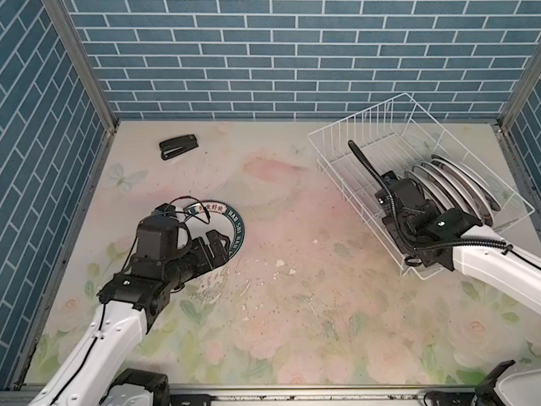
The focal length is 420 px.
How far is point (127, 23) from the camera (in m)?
1.022
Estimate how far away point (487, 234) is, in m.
0.572
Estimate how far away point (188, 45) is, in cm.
106.9
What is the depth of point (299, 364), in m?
0.815
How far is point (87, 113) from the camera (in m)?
1.156
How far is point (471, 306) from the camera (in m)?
0.891
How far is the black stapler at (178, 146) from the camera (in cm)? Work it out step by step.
Real size ≈ 11.0 cm
Edge pixels: (159, 152), (198, 139)
Size in pixels = √((198 − 159)² + (152 − 139)²) = 41 px
Distance from the camera = focal length × real size / size in pixels = 420 × 11.0 / 41 = 112.7 cm
